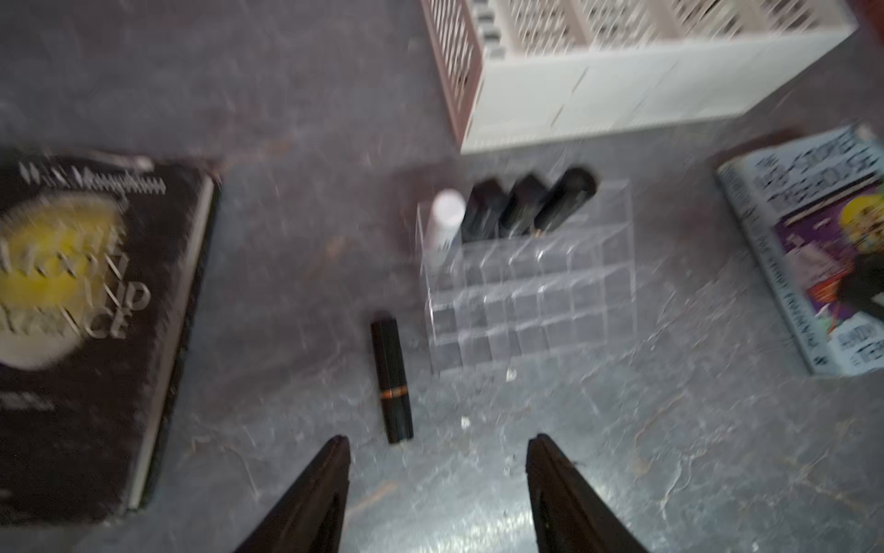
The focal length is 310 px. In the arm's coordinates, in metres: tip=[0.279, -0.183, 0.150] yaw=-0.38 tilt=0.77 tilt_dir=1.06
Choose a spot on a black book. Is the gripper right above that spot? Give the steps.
Black book: pixel (106, 220)
Going straight down, the gripper lands at: (414, 406)
Gap right in the image ~ -0.217 m
Gap up in the image ~ 0.117 m
Image right, in the arm's axes = (cos(yaw), sin(yaw)) = (cos(-0.38), sin(-0.38)) = (0.929, -0.371)
Image up, in the arm's axes = (-sin(yaw), cos(yaw)) = (0.371, 0.929)
Move = gap right * image right + gap up * image up = -0.217 * (0.929, -0.371) + 0.117 * (0.371, 0.929) = (-0.158, 0.189) m
Goal = tip + move = (0.279, -0.183) + (-0.158, 0.189) = (0.121, 0.006) m
Distance to move = sqrt((-0.158)**2 + 0.189**2) = 0.246 m
Lined up (within 0.02 m)? 0.246 >= 0.02, so no
